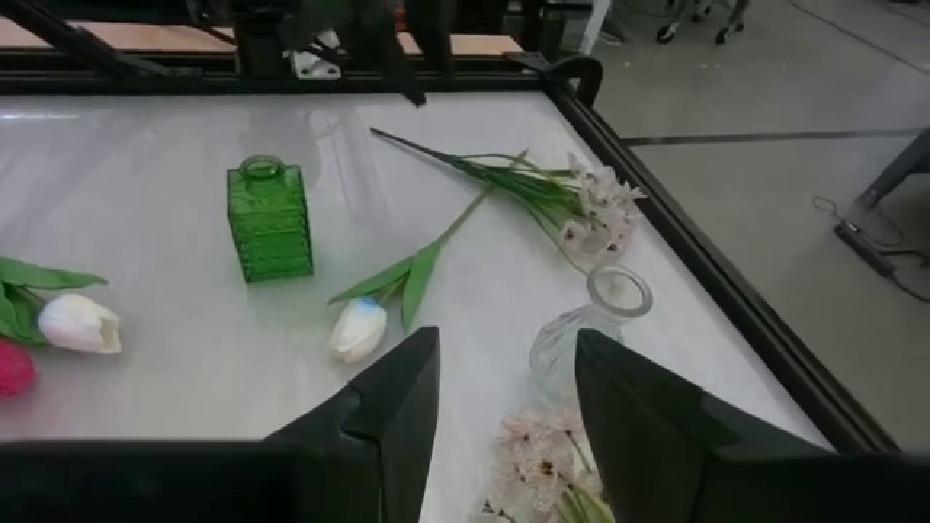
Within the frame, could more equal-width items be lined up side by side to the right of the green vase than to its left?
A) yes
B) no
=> A)
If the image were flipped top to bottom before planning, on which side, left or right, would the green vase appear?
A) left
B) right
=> A)
